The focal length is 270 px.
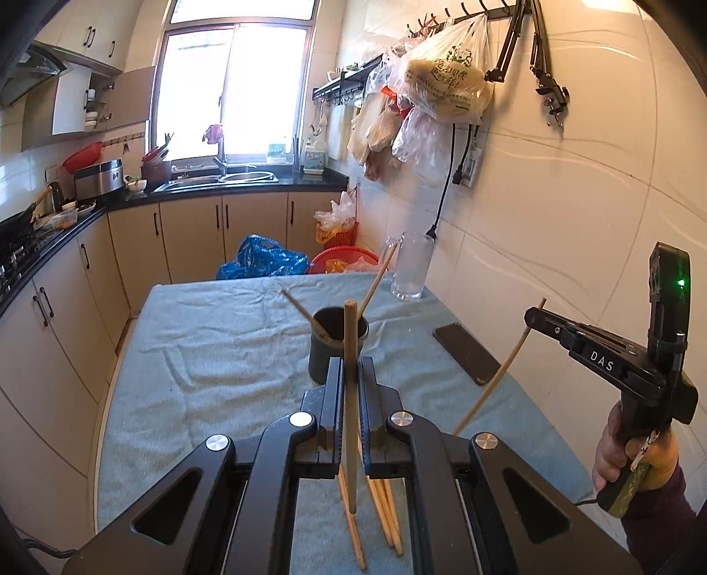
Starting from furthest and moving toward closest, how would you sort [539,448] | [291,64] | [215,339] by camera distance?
[291,64] → [215,339] → [539,448]

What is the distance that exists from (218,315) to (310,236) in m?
1.144

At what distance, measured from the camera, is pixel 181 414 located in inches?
11.84

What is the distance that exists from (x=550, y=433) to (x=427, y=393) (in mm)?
252

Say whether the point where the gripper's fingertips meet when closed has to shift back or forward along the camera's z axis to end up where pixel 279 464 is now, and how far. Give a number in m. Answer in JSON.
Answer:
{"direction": "back", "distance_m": 0.072}

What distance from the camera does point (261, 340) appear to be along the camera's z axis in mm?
462

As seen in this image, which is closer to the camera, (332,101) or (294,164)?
(332,101)

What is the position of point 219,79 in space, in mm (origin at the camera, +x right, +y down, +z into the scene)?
(-943, -1538, 1305)

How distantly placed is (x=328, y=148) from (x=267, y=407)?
171.6cm

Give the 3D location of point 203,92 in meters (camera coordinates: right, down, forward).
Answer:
(-1.052, -1.445, 1.316)

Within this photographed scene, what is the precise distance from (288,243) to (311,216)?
20.9 cm

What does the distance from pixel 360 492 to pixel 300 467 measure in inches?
10.57

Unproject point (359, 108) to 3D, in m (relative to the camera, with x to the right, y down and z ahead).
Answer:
(0.039, -0.971, 1.173)

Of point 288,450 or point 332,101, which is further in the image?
point 332,101

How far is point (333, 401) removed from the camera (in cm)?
8.7

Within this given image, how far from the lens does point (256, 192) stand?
1.324m

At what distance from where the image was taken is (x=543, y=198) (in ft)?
1.521

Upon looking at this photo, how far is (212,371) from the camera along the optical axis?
0.379m

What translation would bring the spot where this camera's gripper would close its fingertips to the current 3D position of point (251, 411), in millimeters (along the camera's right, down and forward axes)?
(-139, 127, 205)

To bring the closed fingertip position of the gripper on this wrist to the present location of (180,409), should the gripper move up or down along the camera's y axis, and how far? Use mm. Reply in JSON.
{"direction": "down", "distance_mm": 129}

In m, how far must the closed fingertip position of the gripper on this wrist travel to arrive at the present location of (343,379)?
0.020

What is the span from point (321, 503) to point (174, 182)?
1.858 m

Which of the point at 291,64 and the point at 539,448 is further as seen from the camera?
the point at 291,64

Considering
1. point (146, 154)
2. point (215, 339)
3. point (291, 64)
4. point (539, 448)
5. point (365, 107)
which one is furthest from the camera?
point (291, 64)

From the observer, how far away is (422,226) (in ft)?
2.967

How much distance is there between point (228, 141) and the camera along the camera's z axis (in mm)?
1588

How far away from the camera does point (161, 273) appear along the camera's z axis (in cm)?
131.6
